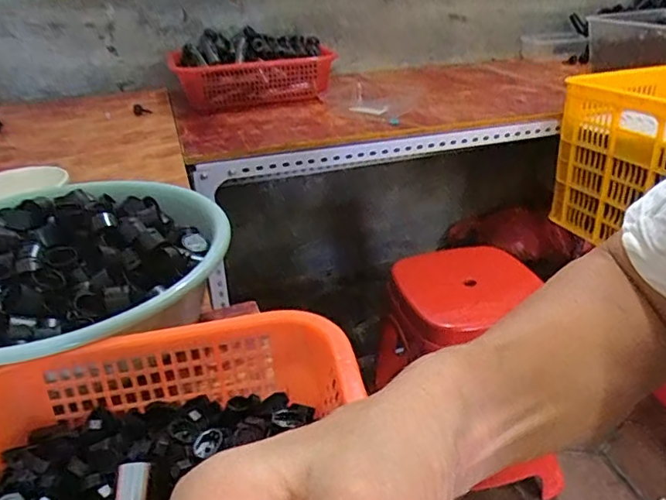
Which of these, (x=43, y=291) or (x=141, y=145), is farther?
(x=141, y=145)

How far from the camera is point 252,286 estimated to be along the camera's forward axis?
174.4cm

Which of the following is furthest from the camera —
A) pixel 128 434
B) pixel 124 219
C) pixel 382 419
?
pixel 124 219

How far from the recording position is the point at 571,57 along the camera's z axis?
154.4 centimetres

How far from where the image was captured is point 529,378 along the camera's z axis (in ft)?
0.782

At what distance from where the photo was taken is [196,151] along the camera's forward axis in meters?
0.969

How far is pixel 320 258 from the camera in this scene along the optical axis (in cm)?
180.4

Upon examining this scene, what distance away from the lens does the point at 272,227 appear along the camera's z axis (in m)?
1.653

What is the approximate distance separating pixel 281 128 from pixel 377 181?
701 millimetres

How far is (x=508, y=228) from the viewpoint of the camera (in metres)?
1.865

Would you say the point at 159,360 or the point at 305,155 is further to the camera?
the point at 305,155

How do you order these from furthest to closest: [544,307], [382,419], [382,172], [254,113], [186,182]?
1. [382,172]
2. [254,113]
3. [186,182]
4. [544,307]
5. [382,419]

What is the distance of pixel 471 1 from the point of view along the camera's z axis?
4.954 ft

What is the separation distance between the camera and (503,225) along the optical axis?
6.122ft

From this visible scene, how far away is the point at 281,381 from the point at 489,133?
847 mm

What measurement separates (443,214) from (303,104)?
32.80 inches

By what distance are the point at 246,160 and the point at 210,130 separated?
0.556ft

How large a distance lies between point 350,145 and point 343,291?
918mm

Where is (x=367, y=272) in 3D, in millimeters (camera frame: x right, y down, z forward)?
(118, 76, 1889)

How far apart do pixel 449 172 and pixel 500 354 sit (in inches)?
65.07

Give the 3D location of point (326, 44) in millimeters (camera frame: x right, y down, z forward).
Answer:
(-17, -490, 1302)

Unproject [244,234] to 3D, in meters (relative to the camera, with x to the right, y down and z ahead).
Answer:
(-0.264, -0.047, 1.617)

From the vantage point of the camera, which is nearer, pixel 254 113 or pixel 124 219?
pixel 124 219
